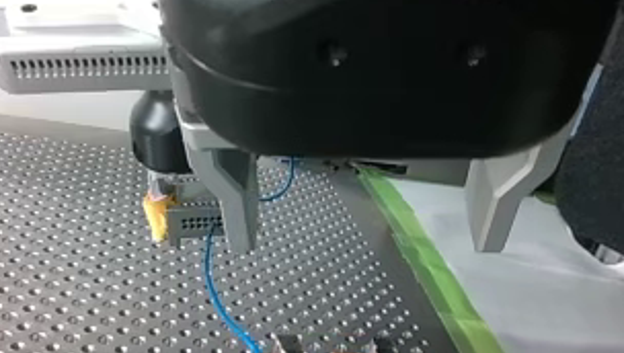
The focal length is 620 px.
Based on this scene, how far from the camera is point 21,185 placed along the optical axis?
0.578m

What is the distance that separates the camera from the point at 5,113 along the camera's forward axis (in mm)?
759

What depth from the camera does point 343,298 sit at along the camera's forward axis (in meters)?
0.507

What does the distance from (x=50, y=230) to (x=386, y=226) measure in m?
0.332

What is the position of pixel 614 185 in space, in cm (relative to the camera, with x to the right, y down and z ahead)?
(38.1, 1.2, 78.4)

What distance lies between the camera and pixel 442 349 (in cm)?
46.8

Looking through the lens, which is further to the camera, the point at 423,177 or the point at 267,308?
the point at 423,177

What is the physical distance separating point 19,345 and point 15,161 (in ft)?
0.971

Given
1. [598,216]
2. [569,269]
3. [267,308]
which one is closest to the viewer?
[267,308]

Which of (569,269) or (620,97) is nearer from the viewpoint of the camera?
(569,269)

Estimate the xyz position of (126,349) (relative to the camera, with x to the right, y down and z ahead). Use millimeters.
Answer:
(-119, 111, 397)

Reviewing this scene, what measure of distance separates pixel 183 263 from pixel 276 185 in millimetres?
216

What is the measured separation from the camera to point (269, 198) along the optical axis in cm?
64.8

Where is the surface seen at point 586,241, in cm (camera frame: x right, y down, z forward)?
(36.9, 8.7, 83.6)

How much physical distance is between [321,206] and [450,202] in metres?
0.199

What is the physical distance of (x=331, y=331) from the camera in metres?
0.464

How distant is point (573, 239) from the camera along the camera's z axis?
31.76 inches

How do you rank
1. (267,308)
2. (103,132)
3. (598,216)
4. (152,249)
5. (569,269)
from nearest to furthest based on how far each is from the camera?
(267,308) < (152,249) < (569,269) < (103,132) < (598,216)

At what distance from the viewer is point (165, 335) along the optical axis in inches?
16.36

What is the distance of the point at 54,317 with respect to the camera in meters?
0.411

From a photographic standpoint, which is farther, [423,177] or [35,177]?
[423,177]

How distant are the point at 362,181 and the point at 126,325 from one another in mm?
421

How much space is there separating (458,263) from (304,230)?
0.159 m
